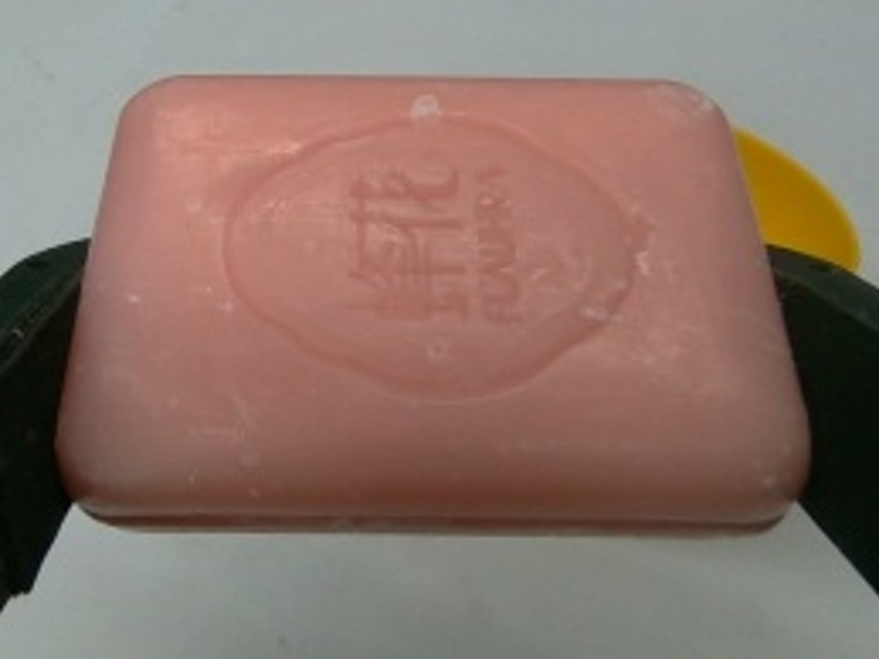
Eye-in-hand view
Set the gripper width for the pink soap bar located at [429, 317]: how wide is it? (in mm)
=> 51mm
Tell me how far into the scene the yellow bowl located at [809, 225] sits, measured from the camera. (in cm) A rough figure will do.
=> 18cm
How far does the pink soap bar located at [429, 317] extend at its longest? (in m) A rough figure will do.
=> 0.07m
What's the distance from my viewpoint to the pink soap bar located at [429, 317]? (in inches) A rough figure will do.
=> 3in
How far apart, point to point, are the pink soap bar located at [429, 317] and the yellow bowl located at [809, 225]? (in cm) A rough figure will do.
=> 14cm
